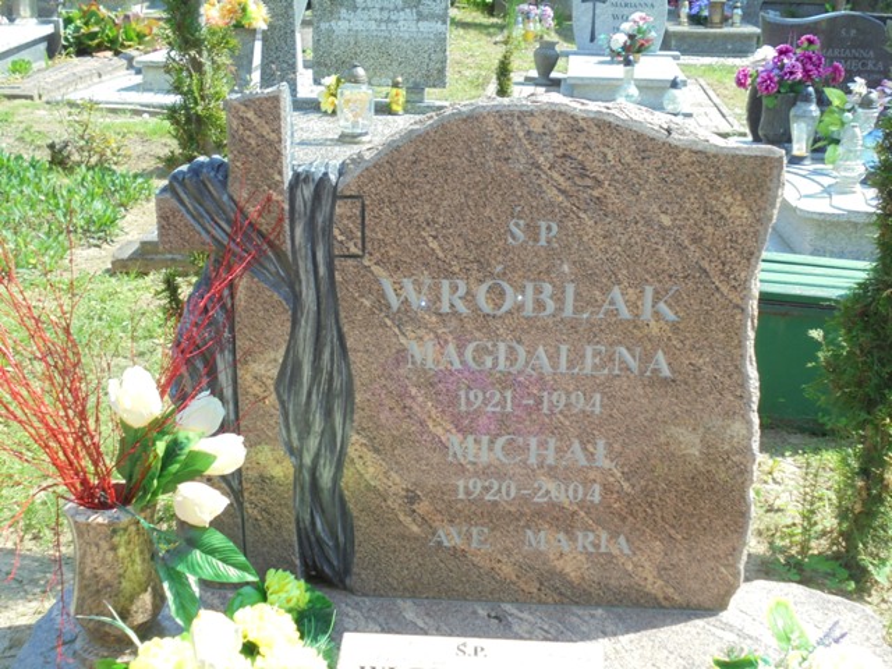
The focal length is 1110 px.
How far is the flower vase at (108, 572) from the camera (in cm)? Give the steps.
Edges: (111, 509), (122, 654)
Actual size ~ 21.9 cm
Apparent size = sqrt((122 - 111)**2 + (654 - 509)**2) = 145 px
Depth = focal length * actual size / apparent size = 1110 * 21.9 / 145 = 167.6 cm
